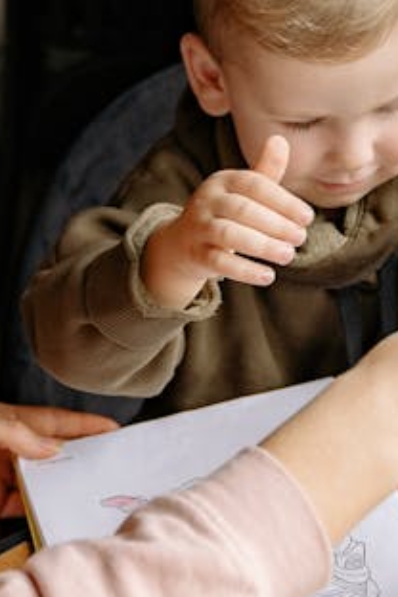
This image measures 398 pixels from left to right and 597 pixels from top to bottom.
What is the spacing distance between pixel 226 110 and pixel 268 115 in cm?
8

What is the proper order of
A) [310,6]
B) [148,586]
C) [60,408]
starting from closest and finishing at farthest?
[148,586]
[310,6]
[60,408]

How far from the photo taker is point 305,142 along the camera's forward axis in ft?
3.86

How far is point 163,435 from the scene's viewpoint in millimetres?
1181

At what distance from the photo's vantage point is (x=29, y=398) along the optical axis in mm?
1375

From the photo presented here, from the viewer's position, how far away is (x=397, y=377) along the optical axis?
80 cm

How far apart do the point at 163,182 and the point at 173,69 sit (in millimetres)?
187

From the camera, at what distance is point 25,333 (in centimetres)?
135

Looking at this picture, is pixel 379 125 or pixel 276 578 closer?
pixel 276 578

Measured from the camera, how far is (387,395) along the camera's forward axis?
79 cm

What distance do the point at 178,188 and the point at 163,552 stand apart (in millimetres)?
666

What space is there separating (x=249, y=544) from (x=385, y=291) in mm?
702

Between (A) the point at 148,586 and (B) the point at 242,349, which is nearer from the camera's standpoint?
(A) the point at 148,586

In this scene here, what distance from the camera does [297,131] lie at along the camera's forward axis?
3.86ft

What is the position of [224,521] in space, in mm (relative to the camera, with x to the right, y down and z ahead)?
(12, 106, 734)

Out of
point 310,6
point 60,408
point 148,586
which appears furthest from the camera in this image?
point 60,408

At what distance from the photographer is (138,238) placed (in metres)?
1.13

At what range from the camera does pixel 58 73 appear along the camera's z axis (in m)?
2.84

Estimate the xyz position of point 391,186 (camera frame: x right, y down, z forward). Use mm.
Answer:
(169, -98, 1334)

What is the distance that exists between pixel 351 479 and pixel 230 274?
0.87 feet

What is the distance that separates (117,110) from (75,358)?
12.4 inches

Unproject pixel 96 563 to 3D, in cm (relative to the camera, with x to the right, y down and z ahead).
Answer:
(-5, 12, 73)
